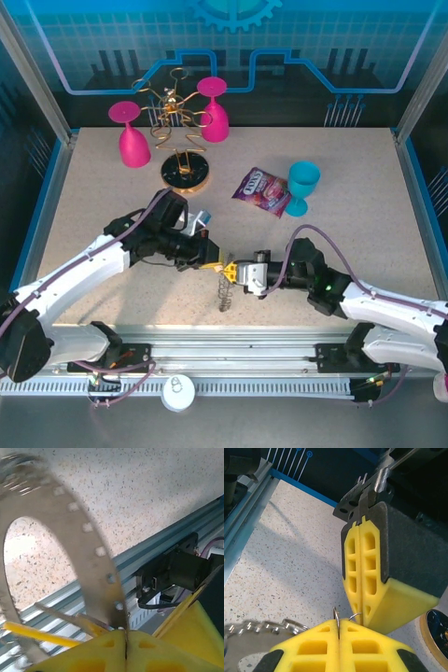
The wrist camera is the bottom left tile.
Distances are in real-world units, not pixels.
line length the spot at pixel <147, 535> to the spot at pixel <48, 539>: 18.6 centimeters
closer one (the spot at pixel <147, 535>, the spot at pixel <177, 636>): the spot at pixel <177, 636>
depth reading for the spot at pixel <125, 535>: 36.5 centimeters
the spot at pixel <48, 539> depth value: 26.9 centimeters
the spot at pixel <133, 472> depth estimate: 33.8 centimeters
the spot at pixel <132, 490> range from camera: 34.7 centimeters
